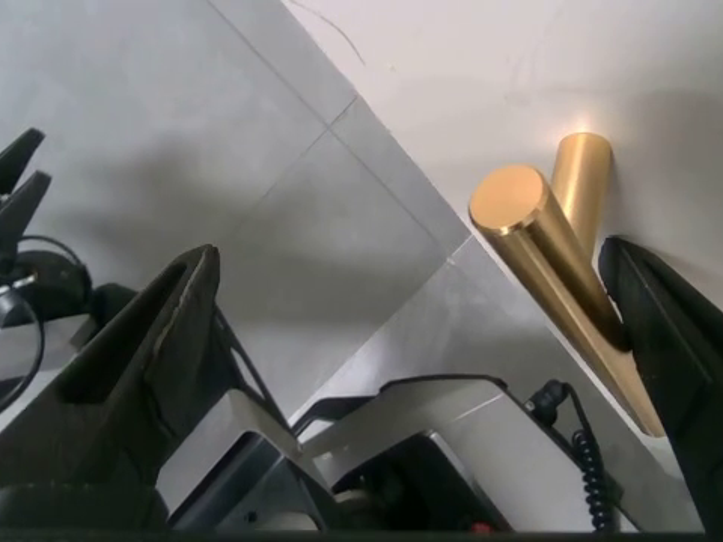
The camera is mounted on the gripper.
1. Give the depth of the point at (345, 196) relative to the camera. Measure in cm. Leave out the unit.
83.0
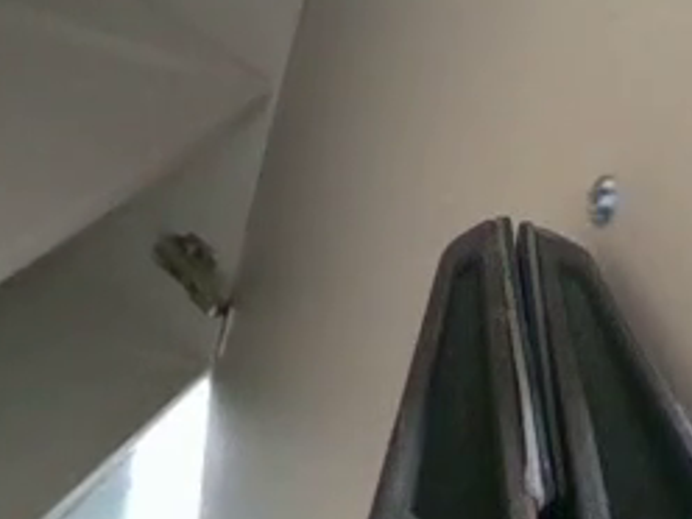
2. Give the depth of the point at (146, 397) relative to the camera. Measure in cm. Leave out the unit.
62.1
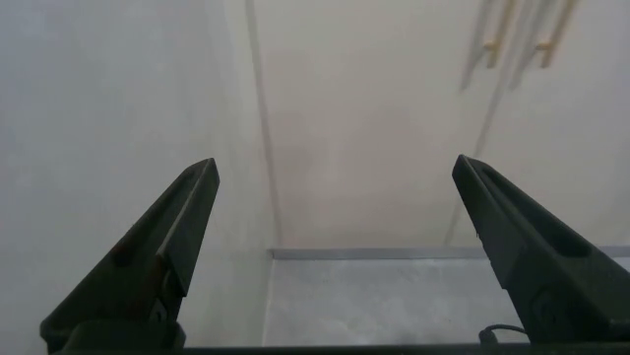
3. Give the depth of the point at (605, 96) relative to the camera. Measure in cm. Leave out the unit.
52.1
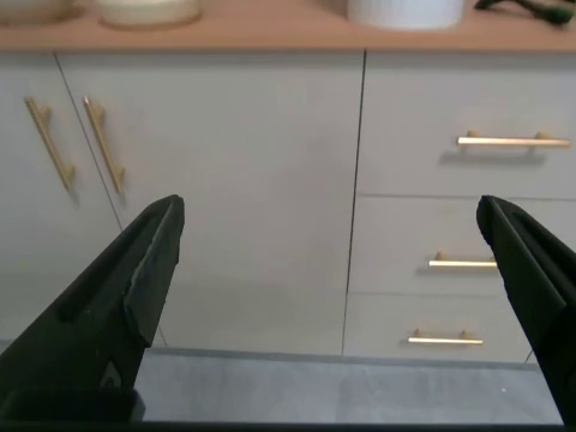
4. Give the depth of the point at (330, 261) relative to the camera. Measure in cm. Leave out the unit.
63.7
